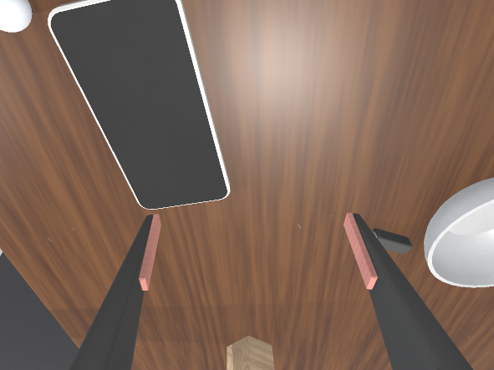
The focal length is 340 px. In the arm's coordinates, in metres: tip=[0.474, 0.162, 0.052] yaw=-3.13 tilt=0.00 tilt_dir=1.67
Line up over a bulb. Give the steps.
Bulb: at (0, 1)
Going straight down, the gripper lands at: (243, 112)
Offset right in the image ≈ -0.116 m
Offset up in the image ≈ 0.070 m
Image right, in the arm's axes = (cos(yaw), sin(yaw)) = (cos(-3.13), sin(-3.13)) = (-1.000, -0.012)
Image up, in the arm's axes = (-sin(yaw), cos(yaw)) = (0.012, -1.000)
Move = offset right × image right + offset up × image up = -0.116 × (-1.000, -0.012) + 0.070 × (0.012, -1.000) = (0.117, -0.069) m
New position = tip + move = (0.474, 0.162) + (0.117, -0.069) = (0.591, 0.093) m
Length of the move = √(0.117² + (-0.069)²) = 0.136 m
Already lined up (within 0.02 m)? 0.136 ≥ 0.02, so no
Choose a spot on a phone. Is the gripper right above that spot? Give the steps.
Phone: at (145, 92)
Going straight down, the gripper lands at: (243, 112)
Offset right in the image ≈ -0.059 m
Offset up in the image ≈ 0.019 m
Image right, in the arm's axes = (cos(yaw), sin(yaw)) = (cos(-3.13), sin(-3.13)) = (-1.000, -0.012)
Image up, in the arm's axes = (-sin(yaw), cos(yaw)) = (0.012, -1.000)
Move = offset right × image right + offset up × image up = -0.059 × (-1.000, -0.012) + 0.019 × (0.012, -1.000) = (0.059, -0.018) m
New position = tip + move = (0.474, 0.162) + (0.059, -0.018) = (0.533, 0.144) m
Length of the move = √(0.059² + (-0.018)²) = 0.062 m
Lined up (within 0.02 m)? 0.062 ≥ 0.02, so no
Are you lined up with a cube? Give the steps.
Cube: at (250, 355)
Going straight down, the gripper lands at: (243, 112)
Offset right in the image ≈ 0.013 m
Offset up in the image ≈ -0.303 m
Image right, in the arm's axes = (cos(yaw), sin(yaw)) = (cos(-3.13), sin(-3.13)) = (-1.000, -0.012)
Image up, in the arm's axes = (-sin(yaw), cos(yaw)) = (0.012, -1.000)
Move = offset right × image right + offset up × image up = 0.013 × (-1.000, -0.012) + (-0.303) × (0.012, -1.000) = (-0.017, 0.303) m
New position = tip + move = (0.474, 0.162) + (-0.017, 0.303) = (0.457, 0.465) m
Length of the move = √((-0.017)² + 0.303²) = 0.303 m
Lined up (within 0.02 m)? 0.303 ≥ 0.02, so no
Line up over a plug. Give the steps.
Plug: at (393, 241)
Going straight down, the gripper lands at: (243, 112)
Offset right in the image ≈ 0.126 m
Offset up in the image ≈ -0.114 m
Image right, in the arm's axes = (cos(yaw), sin(yaw)) = (cos(-3.13), sin(-3.13)) = (-1.000, -0.012)
Image up, in the arm's axes = (-sin(yaw), cos(yaw)) = (0.012, -1.000)
Move = offset right × image right + offset up × image up = 0.126 × (-1.000, -0.012) + (-0.114) × (0.012, -1.000) = (-0.127, 0.112) m
New position = tip + move = (0.474, 0.162) + (-0.127, 0.112) = (0.347, 0.274) m
Length of the move = √((-0.127)² + 0.112²) = 0.169 m
Already lined up (within 0.02 m)? 0.169 ≥ 0.02, so no
